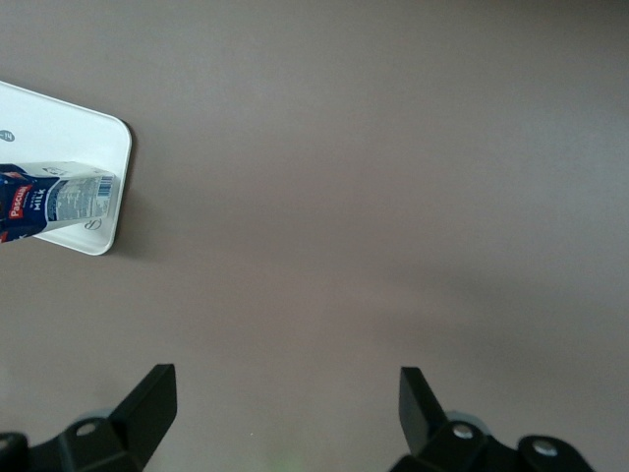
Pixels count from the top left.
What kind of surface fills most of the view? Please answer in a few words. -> A plain, greyish-brown surface
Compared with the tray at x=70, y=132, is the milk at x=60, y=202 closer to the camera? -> yep
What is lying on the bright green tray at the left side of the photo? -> The tray is white rather than green, and a carton is lying on it.
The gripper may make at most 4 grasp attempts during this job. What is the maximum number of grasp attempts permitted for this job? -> A maximum of 4 grasp attempts is permitted.
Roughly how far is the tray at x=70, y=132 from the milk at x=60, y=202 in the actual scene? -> about 15.0cm
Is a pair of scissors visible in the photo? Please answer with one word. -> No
